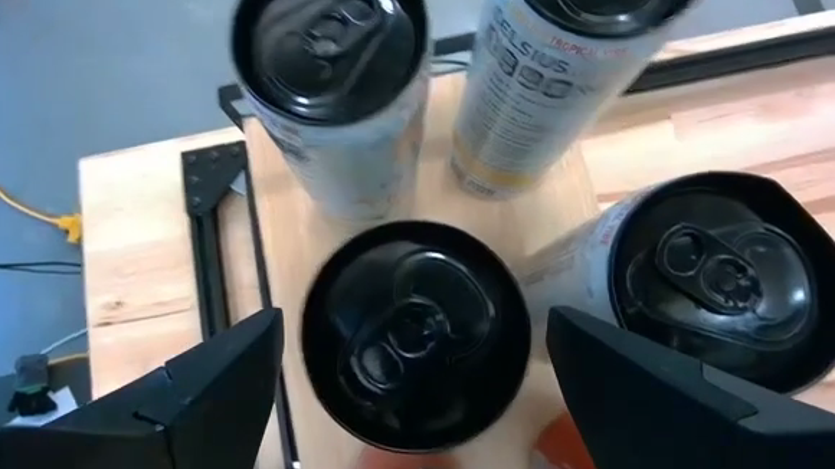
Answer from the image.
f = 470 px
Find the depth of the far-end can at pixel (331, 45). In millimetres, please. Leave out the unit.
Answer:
124
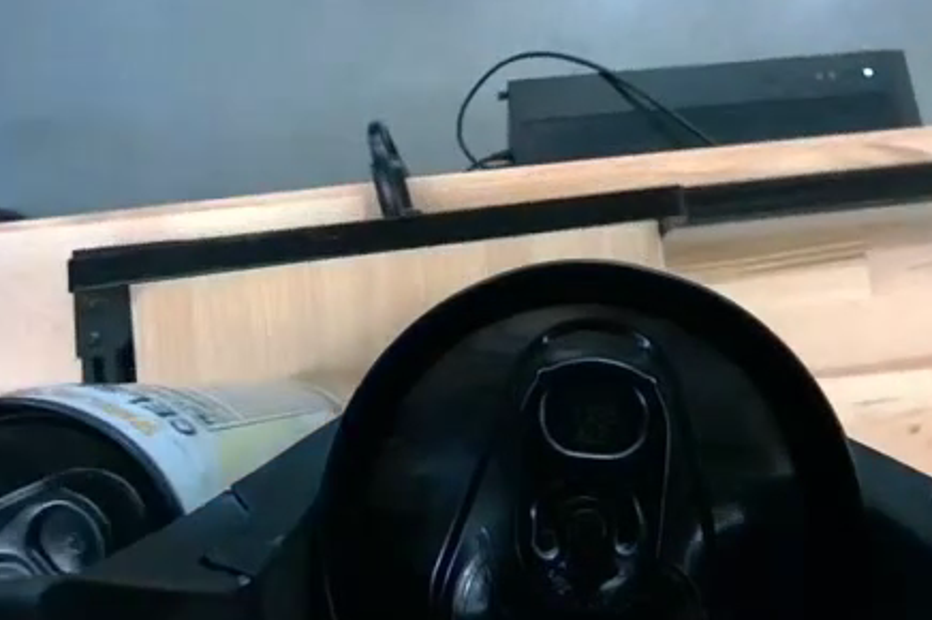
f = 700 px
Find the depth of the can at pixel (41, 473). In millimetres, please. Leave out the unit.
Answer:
97
